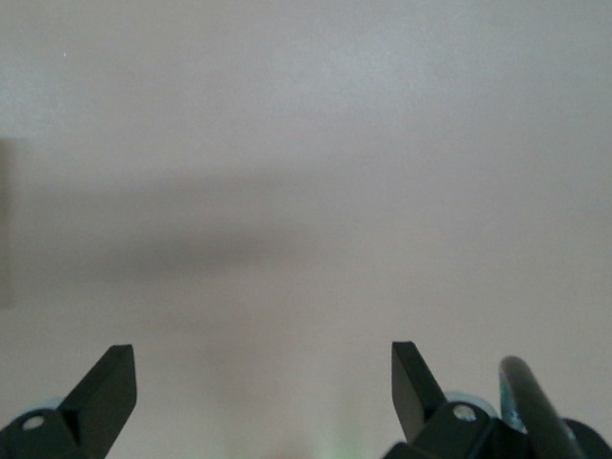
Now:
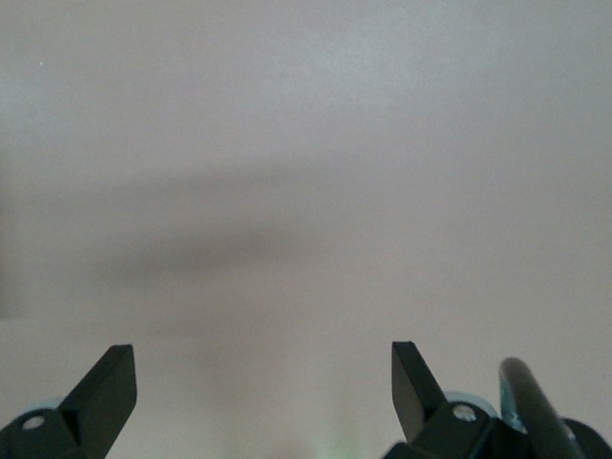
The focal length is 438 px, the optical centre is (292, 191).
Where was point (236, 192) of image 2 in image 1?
[251, 188]
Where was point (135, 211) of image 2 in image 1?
[151, 204]
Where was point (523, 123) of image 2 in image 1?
[537, 131]
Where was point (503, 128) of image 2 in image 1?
[516, 135]
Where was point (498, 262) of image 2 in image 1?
[507, 267]
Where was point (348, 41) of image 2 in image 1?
[368, 44]
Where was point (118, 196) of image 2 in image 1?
[134, 189]
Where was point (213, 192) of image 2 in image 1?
[229, 188]
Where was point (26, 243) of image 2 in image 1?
[40, 231]
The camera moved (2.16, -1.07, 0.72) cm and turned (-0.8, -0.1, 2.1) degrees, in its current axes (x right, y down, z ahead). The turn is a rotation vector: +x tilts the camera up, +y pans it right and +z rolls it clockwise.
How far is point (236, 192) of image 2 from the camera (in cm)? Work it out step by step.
Match in image 1: (251, 188)
Lens distortion: small
Corrected for the turn = (251, 188) rotated by (0.8, 0.1, -2.1) degrees = (252, 183)
Disparity in x = 252 - 236 = 16 px
Pixels from centre = 252 - 292 = -40 px
Depth = (focal length × move right - pixels from centre × move ahead) / disparity = (438 × 2.16 - (-40) × 0.72) / 16 = (946.08 - (-28.8)) / 16 = 974.88 / 16 = 60.9 cm
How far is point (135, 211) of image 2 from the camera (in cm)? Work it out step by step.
Match in image 1: (151, 204)
Lens distortion: small
Corrected for the turn = (151, 204) rotated by (0.8, 0.1, -2.1) degrees = (152, 203)
Disparity in x = 152 - 135 = 17 px
Pixels from centre = 152 - 292 = -140 px
Depth = (focal length × move right - pixels from centre × move ahead) / disparity = (438 × 2.16 - (-140) × 0.72) / 17 = (946.08 - (-100.8)) / 17 = 1046.88 / 17 = 61.6 cm
